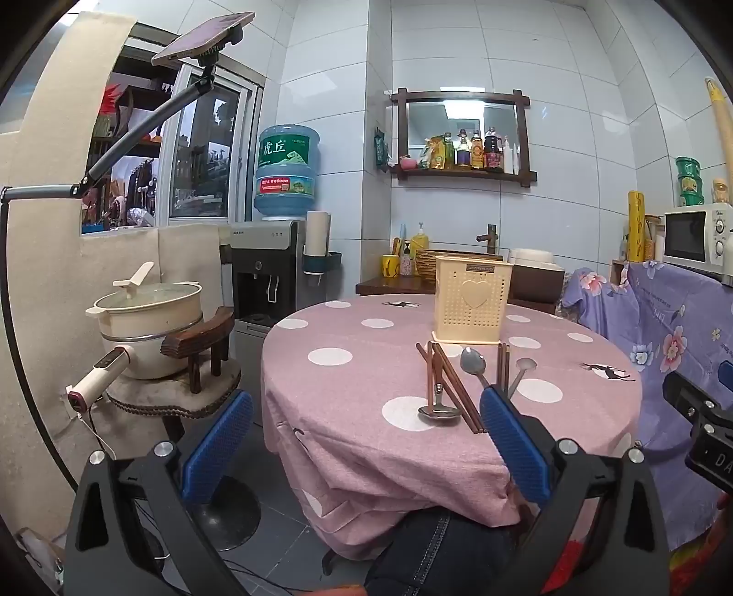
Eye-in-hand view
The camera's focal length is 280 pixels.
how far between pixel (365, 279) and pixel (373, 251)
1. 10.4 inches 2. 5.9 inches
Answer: 2. 5.9 inches
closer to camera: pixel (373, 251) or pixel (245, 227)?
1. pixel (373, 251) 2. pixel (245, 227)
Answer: 2. pixel (245, 227)
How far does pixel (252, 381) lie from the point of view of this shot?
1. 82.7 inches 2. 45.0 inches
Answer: 2. 45.0 inches
